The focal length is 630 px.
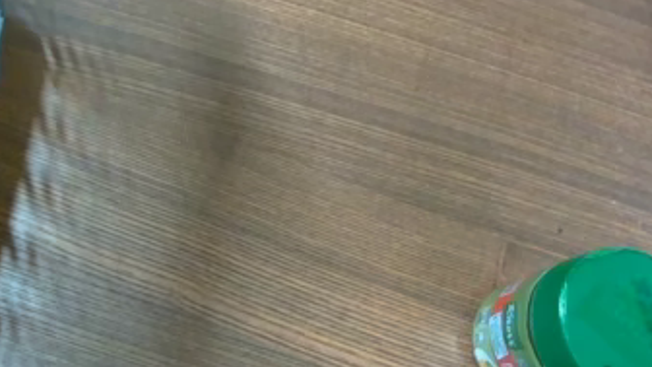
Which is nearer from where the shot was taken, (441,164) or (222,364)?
(222,364)

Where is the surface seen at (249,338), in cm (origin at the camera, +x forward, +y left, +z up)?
(32.0, 4.0, -8.0)

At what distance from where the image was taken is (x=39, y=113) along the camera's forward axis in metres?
0.337

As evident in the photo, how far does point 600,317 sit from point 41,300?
0.258 metres

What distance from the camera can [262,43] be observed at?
385mm

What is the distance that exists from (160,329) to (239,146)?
0.364ft

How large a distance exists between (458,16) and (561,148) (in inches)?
4.18

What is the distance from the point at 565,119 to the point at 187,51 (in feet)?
0.778

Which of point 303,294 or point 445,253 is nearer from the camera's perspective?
point 303,294

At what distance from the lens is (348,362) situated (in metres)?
0.328

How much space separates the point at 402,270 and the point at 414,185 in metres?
0.052

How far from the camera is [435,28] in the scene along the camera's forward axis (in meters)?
0.417

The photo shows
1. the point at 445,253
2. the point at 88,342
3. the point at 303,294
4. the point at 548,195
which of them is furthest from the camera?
the point at 548,195

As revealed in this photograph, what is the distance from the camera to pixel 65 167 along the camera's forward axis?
33.0cm

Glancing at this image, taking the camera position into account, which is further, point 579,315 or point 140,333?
point 140,333

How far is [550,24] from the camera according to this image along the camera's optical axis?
1.436 ft

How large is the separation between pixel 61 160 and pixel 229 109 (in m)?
0.100

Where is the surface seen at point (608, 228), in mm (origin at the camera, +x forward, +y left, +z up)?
(390, -163, -26)

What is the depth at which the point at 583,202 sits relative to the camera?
0.393 meters

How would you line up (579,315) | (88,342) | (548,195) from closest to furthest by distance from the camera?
(579,315)
(88,342)
(548,195)

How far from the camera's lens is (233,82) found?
371 mm

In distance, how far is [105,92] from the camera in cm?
35.1

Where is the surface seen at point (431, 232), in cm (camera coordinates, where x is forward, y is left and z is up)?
(36.5, -5.8, -2.7)
